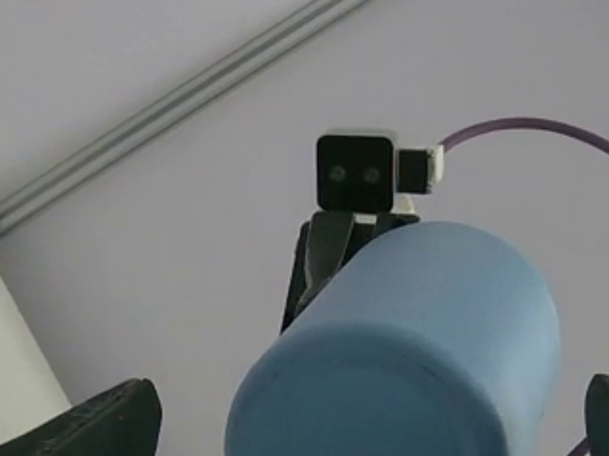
The 3D distance between the spot at pixel (524, 58) and the spot at pixel (67, 424) comes to 0.892 m.
Between the spot at pixel (29, 416) and the spot at pixel (182, 121), the more distant from the lens is the spot at pixel (182, 121).
The z-distance from the camera to the spot at pixel (501, 397) is 0.147 m.
